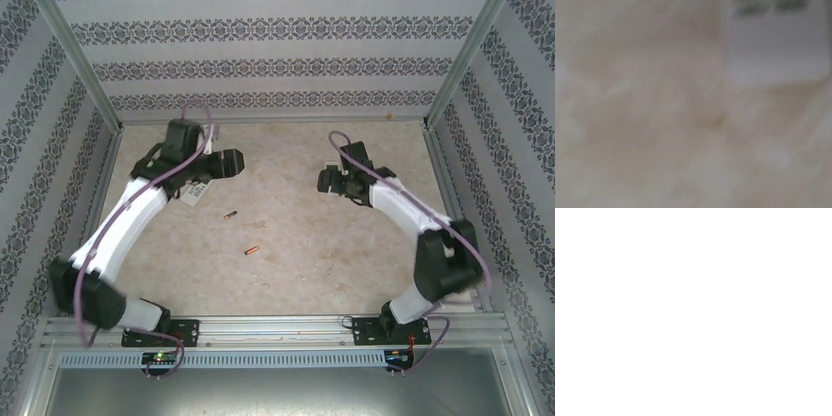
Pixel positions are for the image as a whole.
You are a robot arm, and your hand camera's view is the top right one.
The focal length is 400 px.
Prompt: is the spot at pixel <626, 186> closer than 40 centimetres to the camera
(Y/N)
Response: Y

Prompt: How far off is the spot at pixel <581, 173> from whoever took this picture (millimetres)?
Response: Depth: 237 millimetres.

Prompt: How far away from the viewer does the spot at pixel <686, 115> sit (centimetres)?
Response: Roughly 22.4 centimetres.

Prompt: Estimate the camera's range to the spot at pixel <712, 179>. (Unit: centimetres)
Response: I'd say 21.8 centimetres.

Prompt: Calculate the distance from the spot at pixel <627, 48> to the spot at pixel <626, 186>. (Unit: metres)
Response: About 0.078 metres, straight-line.

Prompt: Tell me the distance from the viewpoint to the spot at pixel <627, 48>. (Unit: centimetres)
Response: The camera is 23.6 centimetres from the spot at pixel <627, 48>.

